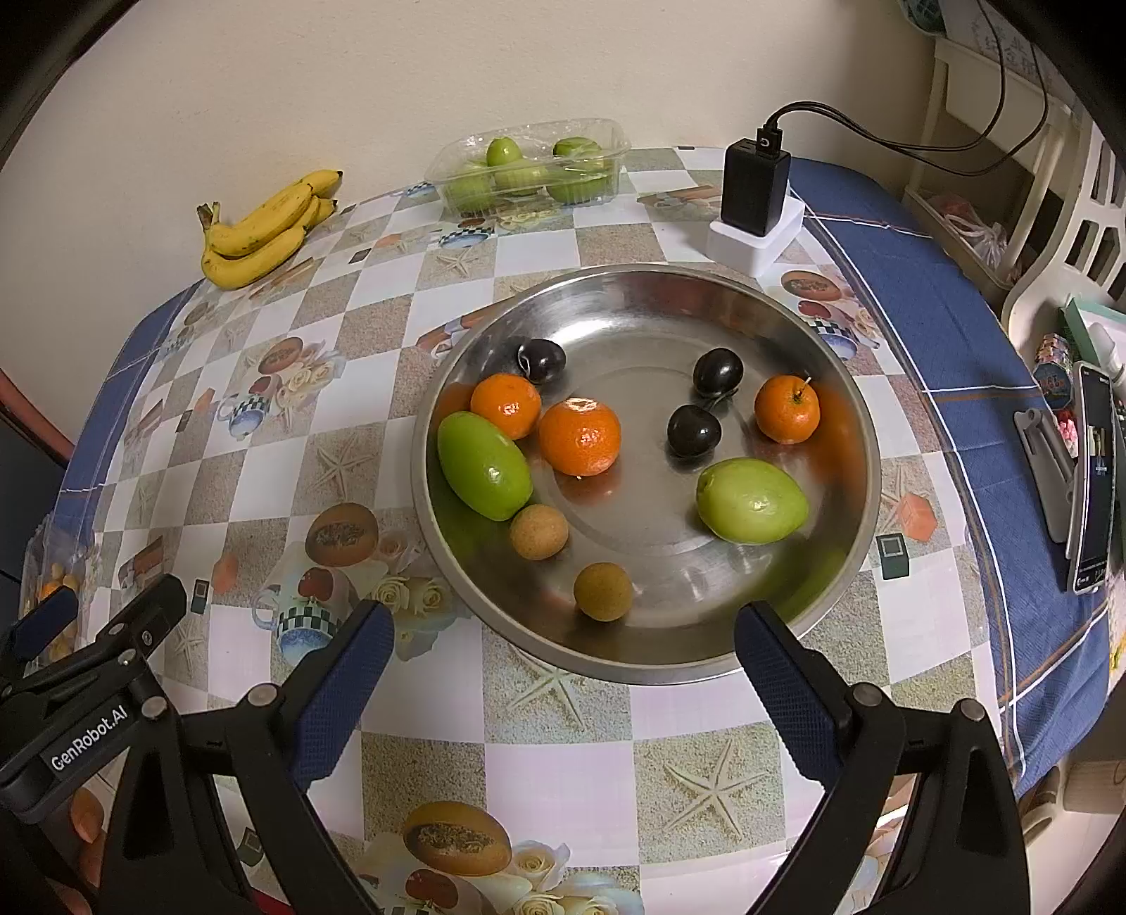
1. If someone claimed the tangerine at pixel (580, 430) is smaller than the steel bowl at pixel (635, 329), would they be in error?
no
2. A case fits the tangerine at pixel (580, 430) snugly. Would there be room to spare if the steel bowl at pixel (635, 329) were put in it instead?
no
